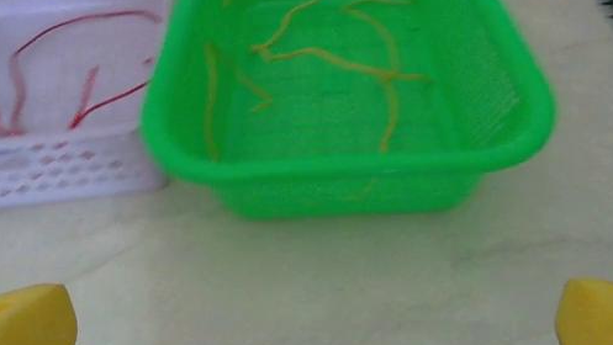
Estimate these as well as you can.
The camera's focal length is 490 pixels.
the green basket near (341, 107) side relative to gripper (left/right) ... Right
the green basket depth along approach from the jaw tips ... 33.3 centimetres
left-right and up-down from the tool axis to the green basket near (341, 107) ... Right 2.8 centimetres, down 10.8 centimetres
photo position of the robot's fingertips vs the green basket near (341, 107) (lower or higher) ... Lower
